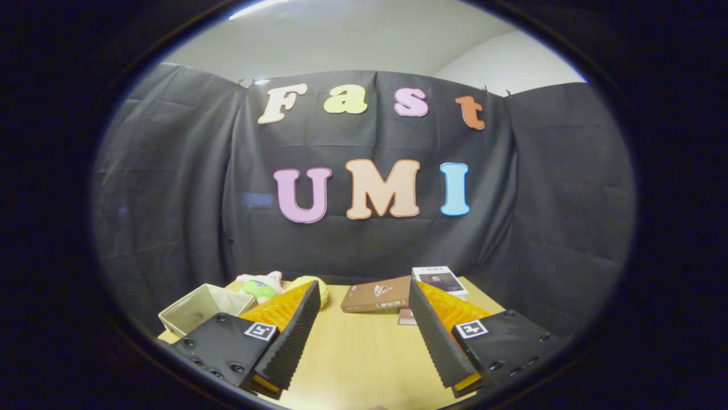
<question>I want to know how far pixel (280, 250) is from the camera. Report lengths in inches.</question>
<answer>35.4 inches</answer>
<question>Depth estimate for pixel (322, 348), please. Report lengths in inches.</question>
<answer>14.6 inches</answer>
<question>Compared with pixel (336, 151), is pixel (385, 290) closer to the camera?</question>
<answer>Yes</answer>
